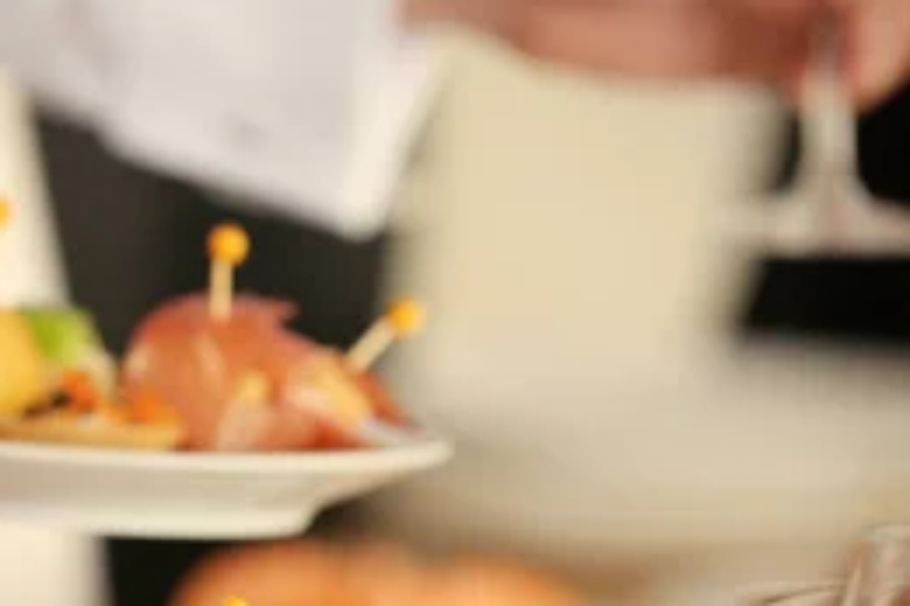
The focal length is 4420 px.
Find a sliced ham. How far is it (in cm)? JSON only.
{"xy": [246, 380], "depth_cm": 125.4}
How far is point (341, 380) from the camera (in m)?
1.28
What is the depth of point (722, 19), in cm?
185.1
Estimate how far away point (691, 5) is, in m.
1.85
